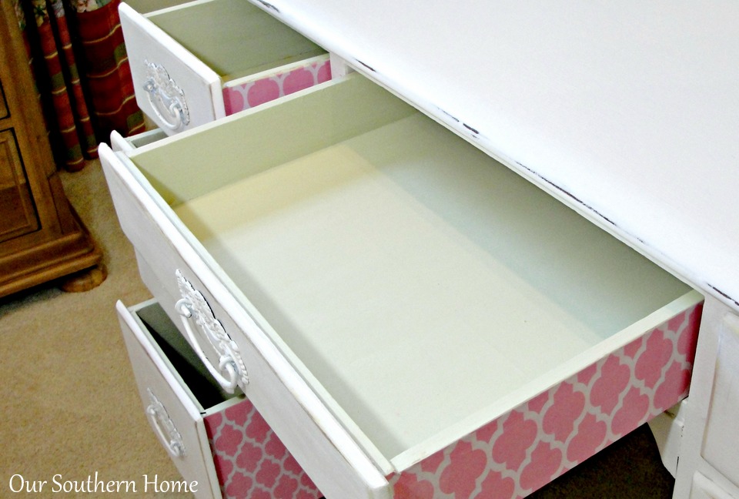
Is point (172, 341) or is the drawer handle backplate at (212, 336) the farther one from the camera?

Point (172, 341).

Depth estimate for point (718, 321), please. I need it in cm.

95.1 cm.

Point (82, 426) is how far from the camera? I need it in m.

1.553 m.

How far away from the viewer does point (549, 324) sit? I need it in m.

1.095 m.

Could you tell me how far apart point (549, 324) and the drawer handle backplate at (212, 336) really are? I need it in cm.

30.2 cm.

